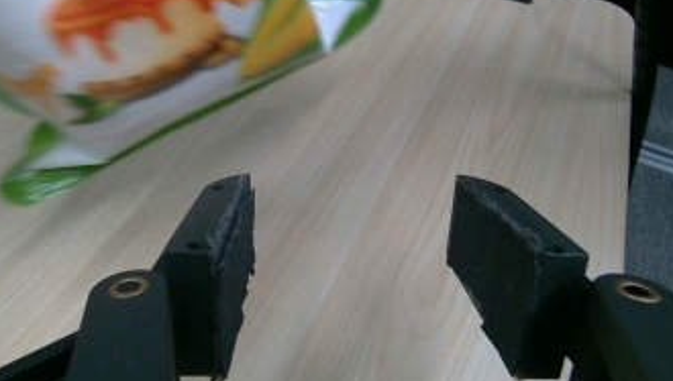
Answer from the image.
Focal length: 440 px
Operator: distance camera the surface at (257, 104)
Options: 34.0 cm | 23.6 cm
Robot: 23.6 cm
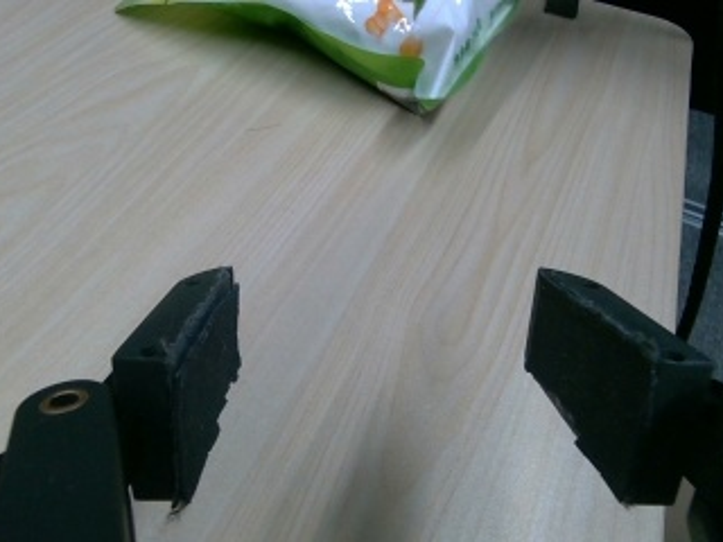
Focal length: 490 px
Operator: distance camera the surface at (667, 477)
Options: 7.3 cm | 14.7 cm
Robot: 7.3 cm
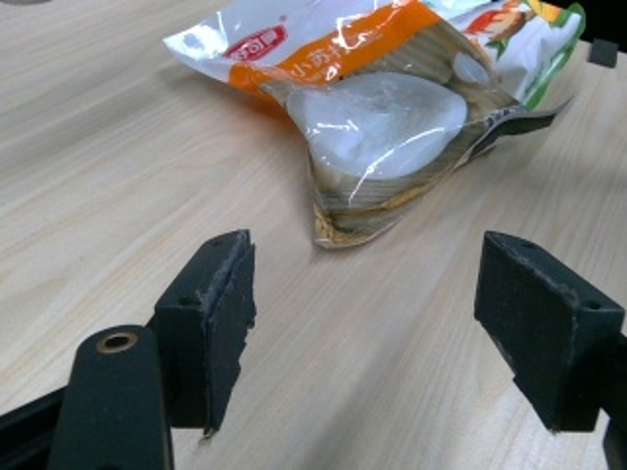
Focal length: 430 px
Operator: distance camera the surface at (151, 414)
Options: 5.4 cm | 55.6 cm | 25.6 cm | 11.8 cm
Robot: 5.4 cm
